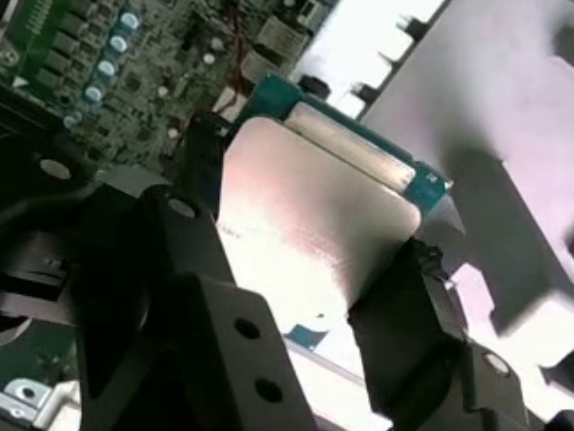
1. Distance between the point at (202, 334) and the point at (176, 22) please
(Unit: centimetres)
Approximately 27.9 cm
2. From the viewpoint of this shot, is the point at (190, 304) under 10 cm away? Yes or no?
Yes
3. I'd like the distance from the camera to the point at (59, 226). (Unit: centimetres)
Approximately 10.2 cm
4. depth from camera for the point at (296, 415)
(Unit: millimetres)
Approximately 75 mm
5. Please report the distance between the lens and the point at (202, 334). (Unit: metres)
Approximately 0.081 m
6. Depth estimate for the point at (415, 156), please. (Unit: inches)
Approximately 15.1 in
